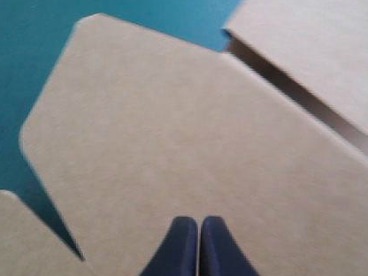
Can you tell how far the spot at <0, 139> is from the camera (centimeters)? Number only. Answer: 40.1
What's the depth of the spot at <229, 236> in this frame (centimeters)? Number only. Answer: 10.6
Distance, the spot at <229, 236> to the spot at <36, 201> (centimeters)? Number only. Answer: 30.6
Distance of the spot at <64, 18> from the lens (centimeters)? Number only. Answer: 41.3
